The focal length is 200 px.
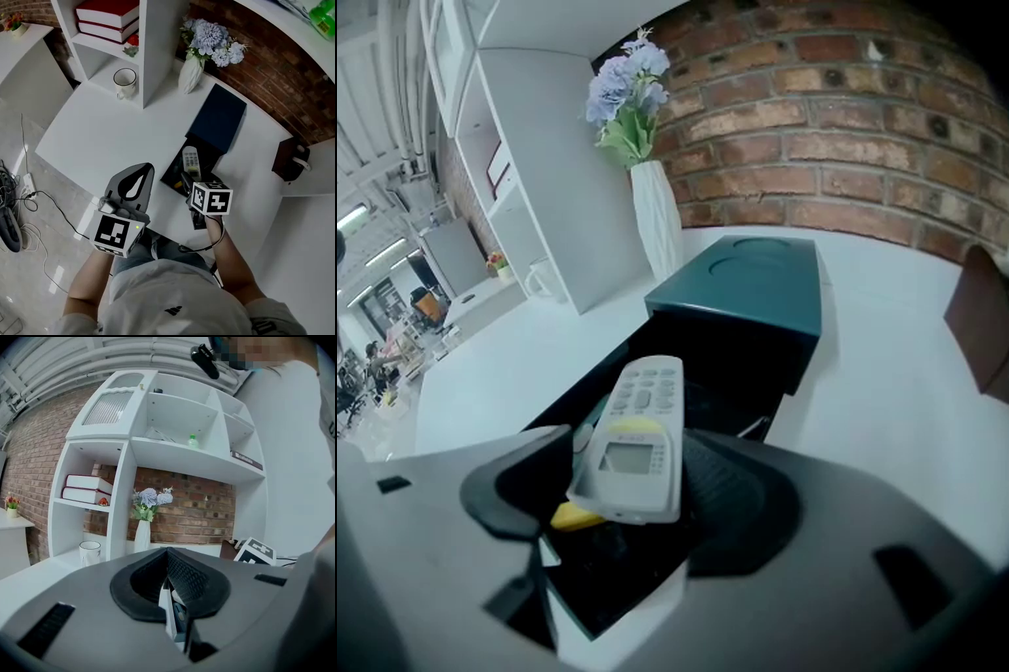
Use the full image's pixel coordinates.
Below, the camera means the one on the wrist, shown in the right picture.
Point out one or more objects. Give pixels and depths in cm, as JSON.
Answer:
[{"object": "black box", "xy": [746, 375], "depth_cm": 17.3}, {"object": "remote control", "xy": [633, 434], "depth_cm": 9.0}]

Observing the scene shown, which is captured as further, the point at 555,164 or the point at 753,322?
the point at 555,164

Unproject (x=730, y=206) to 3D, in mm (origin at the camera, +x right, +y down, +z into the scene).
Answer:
(127, -263, 372)

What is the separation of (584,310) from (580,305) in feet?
0.045

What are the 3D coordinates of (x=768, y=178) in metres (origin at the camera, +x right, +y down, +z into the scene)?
(0.187, -0.283, 0.302)

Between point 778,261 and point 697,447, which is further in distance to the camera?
point 778,261

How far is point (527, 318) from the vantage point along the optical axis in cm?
37.1

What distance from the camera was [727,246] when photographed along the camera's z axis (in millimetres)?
286

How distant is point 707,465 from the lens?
2.79 inches

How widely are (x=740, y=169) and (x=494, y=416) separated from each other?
22.26 inches

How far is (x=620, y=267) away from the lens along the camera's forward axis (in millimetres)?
389

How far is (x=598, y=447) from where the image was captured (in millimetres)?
83

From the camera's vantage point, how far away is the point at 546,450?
0.190 ft

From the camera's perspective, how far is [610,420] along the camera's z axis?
9.4 cm

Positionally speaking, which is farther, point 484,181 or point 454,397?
point 484,181

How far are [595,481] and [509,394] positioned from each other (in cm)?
22.5

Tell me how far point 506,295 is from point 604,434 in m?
1.165

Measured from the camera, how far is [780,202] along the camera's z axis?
32.2 cm
